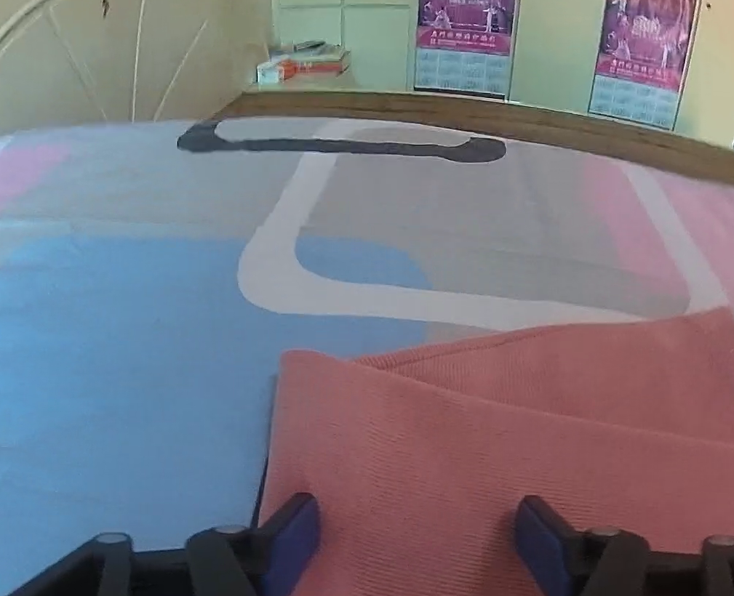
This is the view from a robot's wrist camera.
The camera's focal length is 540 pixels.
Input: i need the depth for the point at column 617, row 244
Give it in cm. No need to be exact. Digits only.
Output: 28
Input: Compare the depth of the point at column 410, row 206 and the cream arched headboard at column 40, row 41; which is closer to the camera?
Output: point at column 410, row 206
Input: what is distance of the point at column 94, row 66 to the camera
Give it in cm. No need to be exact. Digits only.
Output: 103
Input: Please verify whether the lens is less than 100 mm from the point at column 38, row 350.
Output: No
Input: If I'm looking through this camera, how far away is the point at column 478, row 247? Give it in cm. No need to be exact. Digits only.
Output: 27
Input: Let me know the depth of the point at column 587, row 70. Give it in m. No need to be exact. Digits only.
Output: 2.03
